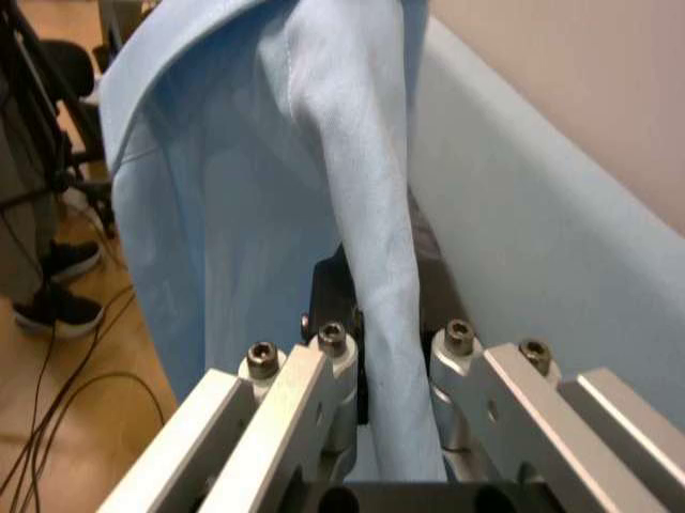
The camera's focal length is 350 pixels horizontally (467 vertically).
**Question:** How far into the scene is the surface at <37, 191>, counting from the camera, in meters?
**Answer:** 0.993m

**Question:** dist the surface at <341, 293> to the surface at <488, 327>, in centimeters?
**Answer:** 87.2cm

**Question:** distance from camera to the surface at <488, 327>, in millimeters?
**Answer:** 889mm

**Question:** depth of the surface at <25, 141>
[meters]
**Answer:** 0.912m

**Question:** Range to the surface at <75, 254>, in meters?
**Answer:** 1.292m

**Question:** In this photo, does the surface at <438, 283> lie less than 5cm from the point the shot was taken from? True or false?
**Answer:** False

